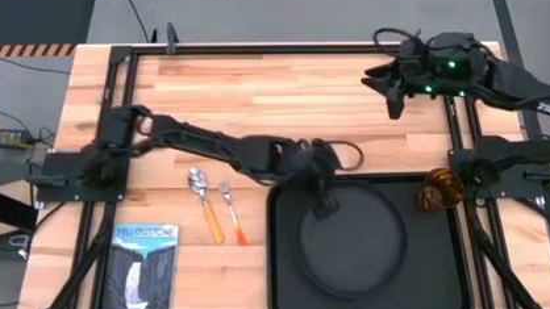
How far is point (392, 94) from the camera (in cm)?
75.0
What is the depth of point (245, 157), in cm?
74.7
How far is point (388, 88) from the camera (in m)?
0.763
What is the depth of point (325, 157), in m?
0.776
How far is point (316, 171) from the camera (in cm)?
75.7
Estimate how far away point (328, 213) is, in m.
0.842
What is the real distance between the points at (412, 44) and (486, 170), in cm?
37.2
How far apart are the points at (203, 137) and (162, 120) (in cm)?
7.5
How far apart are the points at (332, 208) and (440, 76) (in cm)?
32.6
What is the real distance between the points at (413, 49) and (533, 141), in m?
0.343
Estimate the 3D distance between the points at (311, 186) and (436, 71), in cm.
33.5
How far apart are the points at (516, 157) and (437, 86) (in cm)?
27.1
